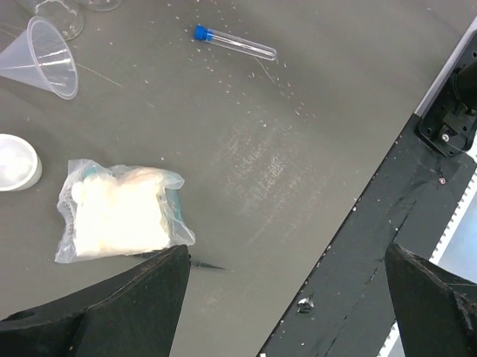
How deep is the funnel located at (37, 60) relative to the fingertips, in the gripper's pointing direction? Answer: 178 millimetres
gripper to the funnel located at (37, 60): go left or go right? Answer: left
